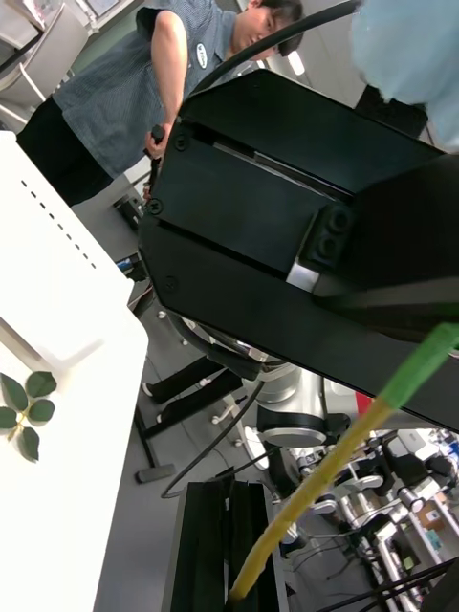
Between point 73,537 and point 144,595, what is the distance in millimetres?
1425

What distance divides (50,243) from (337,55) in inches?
179.90

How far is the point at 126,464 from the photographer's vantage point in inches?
75.32

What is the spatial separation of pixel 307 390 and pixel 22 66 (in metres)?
1.809

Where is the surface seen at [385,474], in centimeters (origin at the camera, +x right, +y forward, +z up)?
(100.0, 235.1, -106.8)

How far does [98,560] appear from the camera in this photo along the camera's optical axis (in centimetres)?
48.6

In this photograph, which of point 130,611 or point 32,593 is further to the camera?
point 130,611

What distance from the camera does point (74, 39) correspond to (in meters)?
1.701

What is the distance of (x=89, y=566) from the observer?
0.468 m

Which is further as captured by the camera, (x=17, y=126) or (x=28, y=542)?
(x=17, y=126)

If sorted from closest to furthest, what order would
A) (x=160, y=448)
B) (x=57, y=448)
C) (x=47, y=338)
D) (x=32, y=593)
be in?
(x=32, y=593)
(x=57, y=448)
(x=47, y=338)
(x=160, y=448)

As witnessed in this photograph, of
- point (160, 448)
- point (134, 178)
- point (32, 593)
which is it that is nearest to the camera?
point (32, 593)

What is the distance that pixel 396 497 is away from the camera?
2.194 m

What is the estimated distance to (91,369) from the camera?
0.717 meters

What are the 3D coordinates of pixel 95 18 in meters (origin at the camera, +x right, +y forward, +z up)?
(-1.440, 4.035, 3.136)

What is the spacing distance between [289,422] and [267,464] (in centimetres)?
370.9

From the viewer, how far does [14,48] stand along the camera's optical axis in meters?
3.705

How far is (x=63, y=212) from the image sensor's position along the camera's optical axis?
0.743 metres

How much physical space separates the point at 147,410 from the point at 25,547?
198.5cm

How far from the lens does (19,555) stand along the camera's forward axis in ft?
1.312

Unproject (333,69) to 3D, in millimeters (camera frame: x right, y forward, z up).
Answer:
(1234, 4333, 2770)

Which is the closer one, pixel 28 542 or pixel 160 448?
pixel 28 542

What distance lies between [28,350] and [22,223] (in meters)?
0.292
